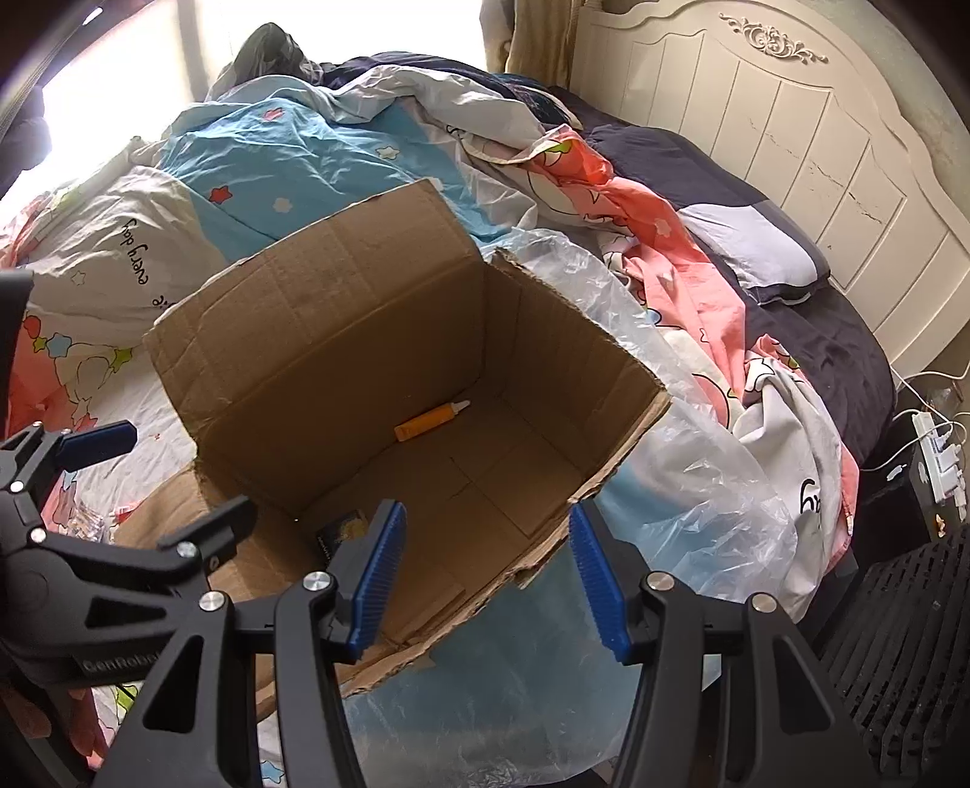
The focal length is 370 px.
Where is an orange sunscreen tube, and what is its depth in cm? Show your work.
Location: (442, 414)
Opposite edges: (395, 436), (469, 401)
Size in pixels = √((469 − 395)² + (436 − 401)²) = 82 px
Actual size ≈ 7.7 cm
Depth = focal length × actual size / size in pixels = 370 × 7.7 / 82 = 34.7 cm
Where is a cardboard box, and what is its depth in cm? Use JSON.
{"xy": [375, 316], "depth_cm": 22.5}
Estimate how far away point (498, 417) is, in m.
0.361
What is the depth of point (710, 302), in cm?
39.8
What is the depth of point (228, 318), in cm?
18.5
